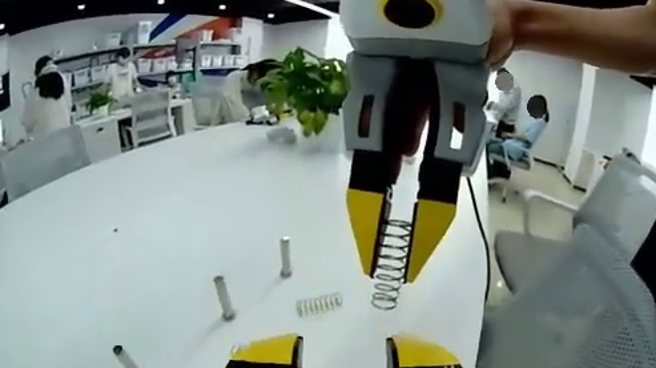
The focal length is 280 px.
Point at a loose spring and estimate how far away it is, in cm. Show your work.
Pixel: (321, 304)
Edges: (296, 310), (343, 298)
Apparent size = sqrt((343 - 296)^2 + (310 - 298)^2) = 49 px
Real size ≈ 5.7 cm
Depth = focal length * real size / apparent size = 280 * 5.7 / 49 = 32.6 cm
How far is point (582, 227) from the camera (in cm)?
21.9
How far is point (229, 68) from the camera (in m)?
5.43
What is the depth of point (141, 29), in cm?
349.5
